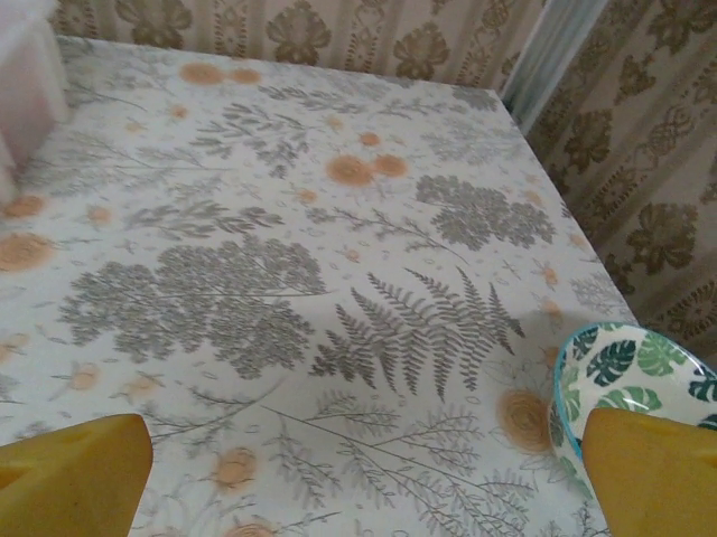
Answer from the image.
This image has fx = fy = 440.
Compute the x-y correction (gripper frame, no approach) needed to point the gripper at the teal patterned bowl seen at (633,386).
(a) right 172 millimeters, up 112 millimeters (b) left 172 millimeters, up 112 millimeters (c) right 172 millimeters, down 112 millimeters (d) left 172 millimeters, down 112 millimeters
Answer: c
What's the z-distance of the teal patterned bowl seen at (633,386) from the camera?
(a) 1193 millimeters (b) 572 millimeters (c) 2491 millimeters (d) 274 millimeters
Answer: d
